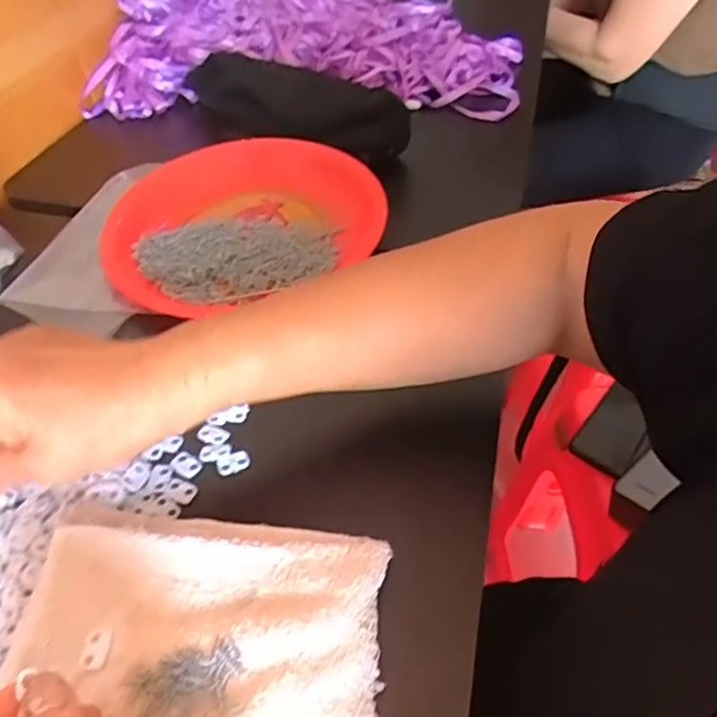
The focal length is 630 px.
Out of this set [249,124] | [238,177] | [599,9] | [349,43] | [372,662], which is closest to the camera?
[372,662]

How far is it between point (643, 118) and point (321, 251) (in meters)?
0.79

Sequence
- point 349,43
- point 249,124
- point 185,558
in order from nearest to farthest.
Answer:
1. point 185,558
2. point 249,124
3. point 349,43

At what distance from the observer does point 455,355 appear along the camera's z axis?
1.129 feet

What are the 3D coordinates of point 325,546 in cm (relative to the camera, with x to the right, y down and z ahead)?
(-1.7, 9.7, 32.5)

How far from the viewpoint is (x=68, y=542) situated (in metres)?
0.33

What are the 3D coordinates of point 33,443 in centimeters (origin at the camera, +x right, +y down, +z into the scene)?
(-14.1, 3.7, 27.5)

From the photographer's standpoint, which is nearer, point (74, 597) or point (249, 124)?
point (74, 597)

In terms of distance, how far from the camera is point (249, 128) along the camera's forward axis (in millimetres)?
703

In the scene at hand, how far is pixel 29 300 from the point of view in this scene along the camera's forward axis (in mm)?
473

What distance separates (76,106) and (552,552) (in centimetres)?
95.8

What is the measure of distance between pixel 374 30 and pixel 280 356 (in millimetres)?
603

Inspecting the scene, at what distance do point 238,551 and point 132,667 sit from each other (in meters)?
0.07

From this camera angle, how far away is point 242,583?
1.039 ft

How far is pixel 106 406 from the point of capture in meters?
0.28

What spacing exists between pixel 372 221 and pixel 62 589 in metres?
0.34

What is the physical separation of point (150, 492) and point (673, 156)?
1087mm

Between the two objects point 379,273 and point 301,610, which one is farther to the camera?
point 379,273

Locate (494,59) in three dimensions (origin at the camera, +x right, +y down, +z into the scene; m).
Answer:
(0.158, -0.348, 0.735)

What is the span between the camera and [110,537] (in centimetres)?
32.9

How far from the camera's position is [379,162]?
66.2 centimetres

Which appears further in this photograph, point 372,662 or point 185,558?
point 185,558

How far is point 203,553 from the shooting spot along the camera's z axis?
0.32 metres
